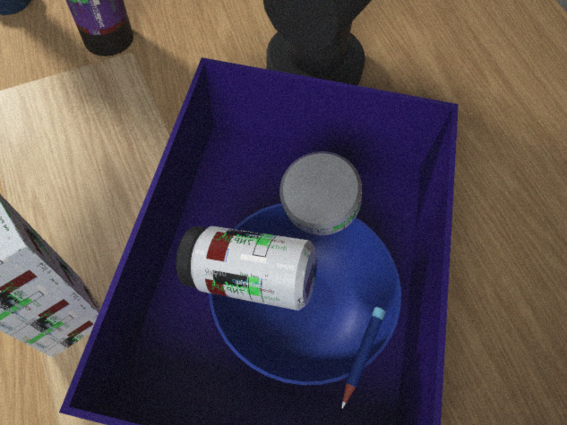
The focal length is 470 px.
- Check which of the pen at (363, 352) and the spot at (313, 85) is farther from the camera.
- the spot at (313, 85)
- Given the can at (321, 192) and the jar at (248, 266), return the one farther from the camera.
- the can
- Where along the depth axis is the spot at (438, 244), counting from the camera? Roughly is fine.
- 48cm
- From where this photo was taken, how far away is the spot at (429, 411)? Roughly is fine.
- 40cm
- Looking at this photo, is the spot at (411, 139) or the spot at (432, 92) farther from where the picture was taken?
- the spot at (432, 92)
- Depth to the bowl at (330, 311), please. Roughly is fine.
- 54cm
